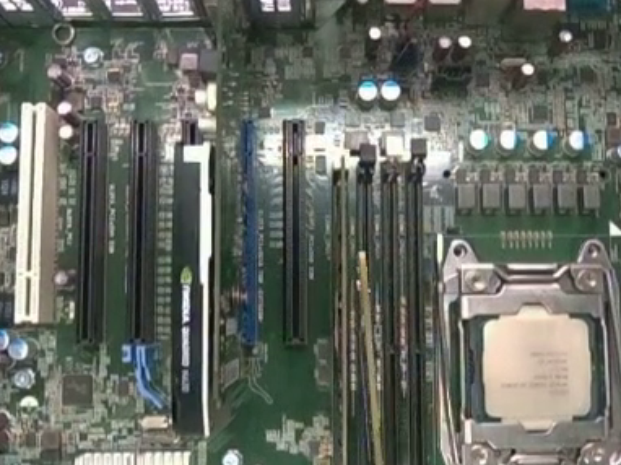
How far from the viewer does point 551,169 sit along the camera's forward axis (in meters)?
0.265

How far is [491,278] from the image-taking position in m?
0.257

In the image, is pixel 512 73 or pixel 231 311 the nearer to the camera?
pixel 231 311

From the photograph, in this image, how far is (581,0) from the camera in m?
0.271

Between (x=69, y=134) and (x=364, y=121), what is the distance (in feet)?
0.388

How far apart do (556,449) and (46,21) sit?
10.66 inches

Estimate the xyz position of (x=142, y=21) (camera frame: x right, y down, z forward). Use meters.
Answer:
(-0.069, -0.087, 0.275)

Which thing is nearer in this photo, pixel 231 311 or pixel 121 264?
pixel 231 311

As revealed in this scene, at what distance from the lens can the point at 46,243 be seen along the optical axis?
253 mm

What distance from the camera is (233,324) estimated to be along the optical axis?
0.709ft

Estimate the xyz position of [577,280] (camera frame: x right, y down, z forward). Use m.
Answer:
(0.108, 0.019, 0.255)

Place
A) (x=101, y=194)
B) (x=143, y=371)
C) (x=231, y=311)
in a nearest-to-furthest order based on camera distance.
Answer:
(x=231, y=311)
(x=143, y=371)
(x=101, y=194)

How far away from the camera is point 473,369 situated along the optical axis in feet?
0.830

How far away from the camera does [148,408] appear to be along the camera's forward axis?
256 millimetres

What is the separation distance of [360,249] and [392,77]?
0.244 ft

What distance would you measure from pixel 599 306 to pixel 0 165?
24.8 cm

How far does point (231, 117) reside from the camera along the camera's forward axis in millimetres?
214

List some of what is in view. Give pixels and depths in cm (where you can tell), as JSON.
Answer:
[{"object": "ram", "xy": [376, 402]}, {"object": "CPU socket", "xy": [534, 368], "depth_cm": 24.8}]
